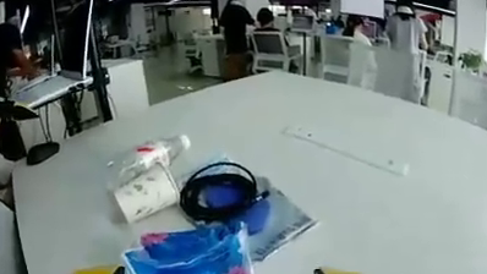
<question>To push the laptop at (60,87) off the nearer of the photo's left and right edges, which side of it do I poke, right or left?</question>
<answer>Right.</answer>
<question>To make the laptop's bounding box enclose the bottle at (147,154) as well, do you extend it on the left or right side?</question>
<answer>Right.</answer>
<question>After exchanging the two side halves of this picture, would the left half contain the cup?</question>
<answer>No.</answer>
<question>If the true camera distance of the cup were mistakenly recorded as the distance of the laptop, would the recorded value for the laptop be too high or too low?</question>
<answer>Too low.</answer>
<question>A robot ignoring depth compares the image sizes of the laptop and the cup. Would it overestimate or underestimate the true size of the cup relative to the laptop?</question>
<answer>Overestimate.</answer>
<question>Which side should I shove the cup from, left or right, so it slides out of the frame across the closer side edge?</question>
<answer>Right.</answer>
